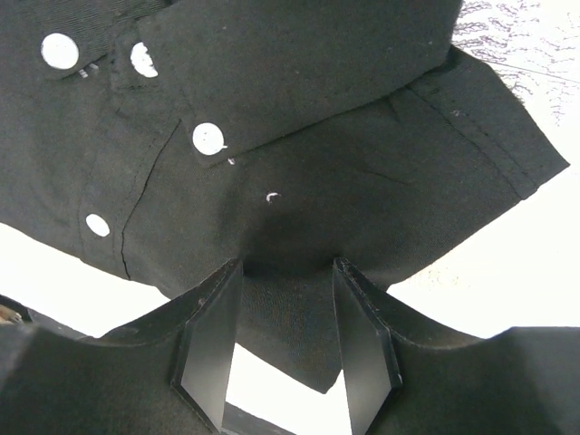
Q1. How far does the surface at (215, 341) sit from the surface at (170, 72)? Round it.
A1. Around 9 cm.

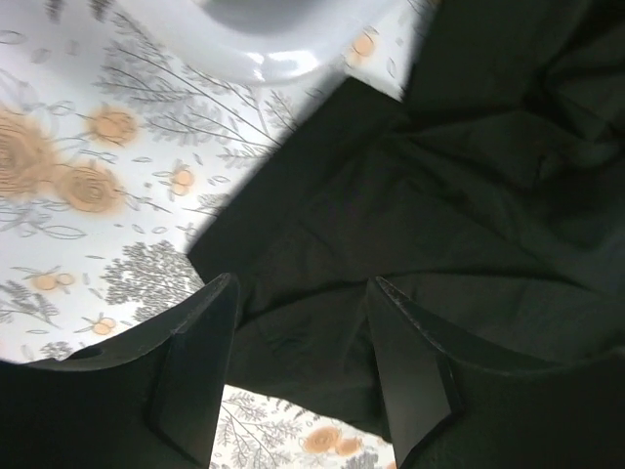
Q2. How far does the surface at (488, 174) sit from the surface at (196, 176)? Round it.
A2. Around 19 cm.

